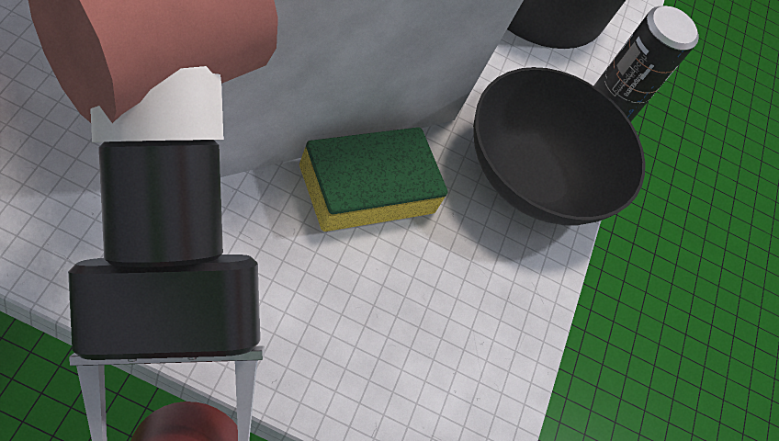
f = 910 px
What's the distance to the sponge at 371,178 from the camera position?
Measured from the camera, the sponge at 371,178 is 30.5 inches away.
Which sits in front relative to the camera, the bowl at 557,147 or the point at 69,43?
Between the bowl at 557,147 and the point at 69,43, the one more in the foreground is the point at 69,43.
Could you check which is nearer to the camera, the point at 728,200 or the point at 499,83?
For the point at 728,200 versus the point at 499,83, closer to the camera is the point at 499,83.
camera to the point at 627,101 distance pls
The range from the camera to the point at 627,101 is 35.2 inches.
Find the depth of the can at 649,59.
By my estimate, the can at 649,59 is 33.3 inches from the camera.
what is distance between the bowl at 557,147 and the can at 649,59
Measured in 3D, the distance from the bowl at 557,147 to the can at 649,59 is 4.7 inches.
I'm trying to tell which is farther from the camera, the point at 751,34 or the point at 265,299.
Of the point at 751,34 and the point at 265,299, the more distant from the viewpoint is the point at 751,34.
